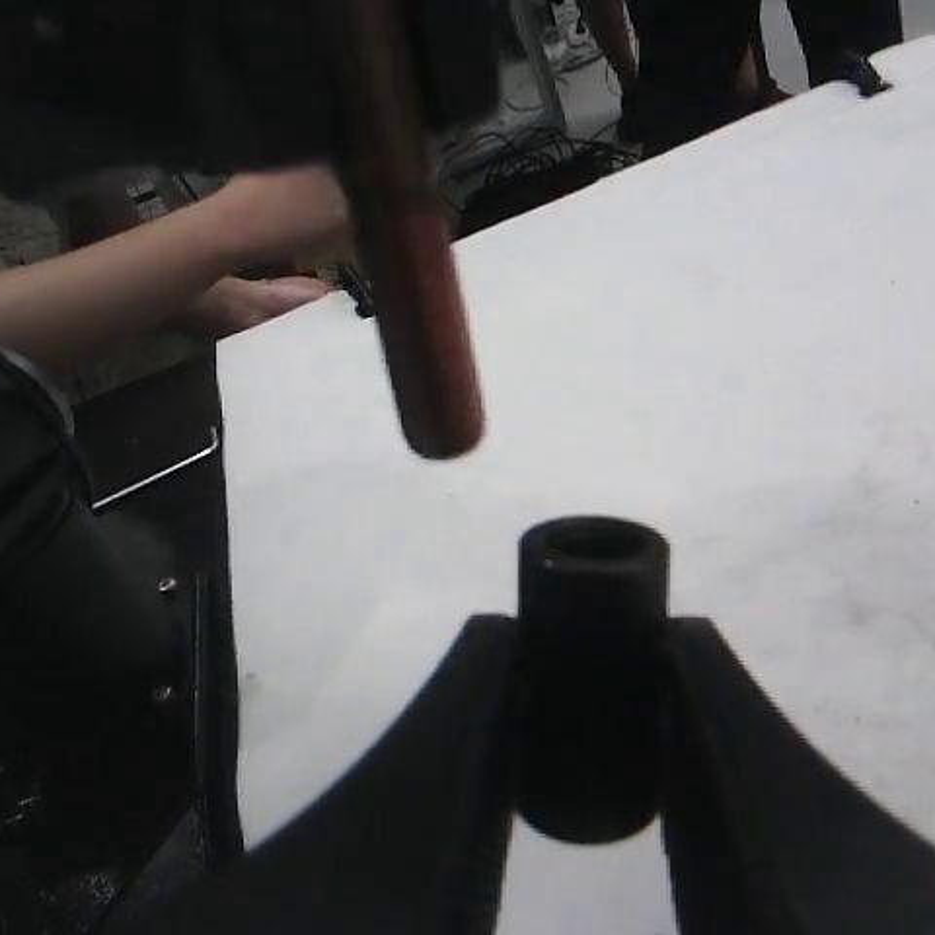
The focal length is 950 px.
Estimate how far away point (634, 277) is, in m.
0.603
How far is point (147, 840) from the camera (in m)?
0.354
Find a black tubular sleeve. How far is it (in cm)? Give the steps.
Pixel: (593, 583)
Edges: (587, 844), (593, 517)
Size in the image = sqrt((593 - 587)**2 + (844 - 517)**2) = 327 px
Actual size ~ 3.7 cm
Depth = focal length * actual size / size in the image = 950 * 3.7 / 327 = 10.7 cm
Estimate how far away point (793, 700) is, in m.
0.335
